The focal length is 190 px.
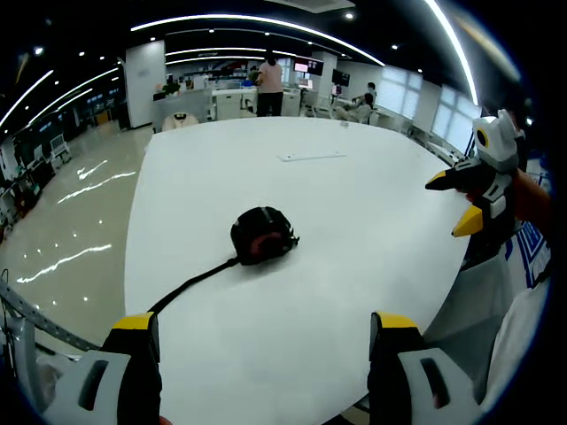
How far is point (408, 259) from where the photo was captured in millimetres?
321

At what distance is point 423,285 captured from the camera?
10.82 inches

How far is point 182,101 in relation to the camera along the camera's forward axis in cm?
119.6

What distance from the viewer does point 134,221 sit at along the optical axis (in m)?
0.326

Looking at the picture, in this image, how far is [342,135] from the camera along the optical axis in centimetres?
87.4

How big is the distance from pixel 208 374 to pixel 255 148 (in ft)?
2.073

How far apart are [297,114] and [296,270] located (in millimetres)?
3958

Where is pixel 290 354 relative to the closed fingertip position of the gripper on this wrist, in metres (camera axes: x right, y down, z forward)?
(0.018, 0.108, 0.082)

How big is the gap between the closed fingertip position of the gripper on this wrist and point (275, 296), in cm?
14.9

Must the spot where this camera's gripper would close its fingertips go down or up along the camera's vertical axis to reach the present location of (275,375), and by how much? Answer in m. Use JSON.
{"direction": "down", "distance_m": 0.128}

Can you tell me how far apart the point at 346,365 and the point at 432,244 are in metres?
0.388

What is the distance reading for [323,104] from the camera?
3851 millimetres

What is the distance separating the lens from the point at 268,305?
24.7 centimetres

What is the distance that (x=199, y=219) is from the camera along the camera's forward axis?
0.351 m

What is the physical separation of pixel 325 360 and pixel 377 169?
66.5 centimetres

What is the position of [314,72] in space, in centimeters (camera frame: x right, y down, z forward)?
(92.0, -334.9, 306.2)

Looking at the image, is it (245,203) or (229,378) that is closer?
(229,378)

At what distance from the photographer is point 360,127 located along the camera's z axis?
3.749ft

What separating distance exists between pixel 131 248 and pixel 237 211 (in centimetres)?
23.0

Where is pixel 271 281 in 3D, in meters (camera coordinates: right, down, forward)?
(-0.003, 0.086, 0.274)

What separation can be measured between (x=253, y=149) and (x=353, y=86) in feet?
21.063

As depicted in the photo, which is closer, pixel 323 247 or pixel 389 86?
pixel 323 247

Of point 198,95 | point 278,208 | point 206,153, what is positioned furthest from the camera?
point 198,95

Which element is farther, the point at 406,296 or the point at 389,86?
the point at 389,86

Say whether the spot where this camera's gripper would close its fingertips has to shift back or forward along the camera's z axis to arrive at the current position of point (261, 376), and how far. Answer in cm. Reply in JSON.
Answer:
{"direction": "forward", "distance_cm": 5.8}

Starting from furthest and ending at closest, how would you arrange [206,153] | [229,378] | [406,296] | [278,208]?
1. [206,153]
2. [278,208]
3. [406,296]
4. [229,378]

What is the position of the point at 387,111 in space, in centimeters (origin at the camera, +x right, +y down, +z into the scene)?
(350.7, -346.7, 419.4)
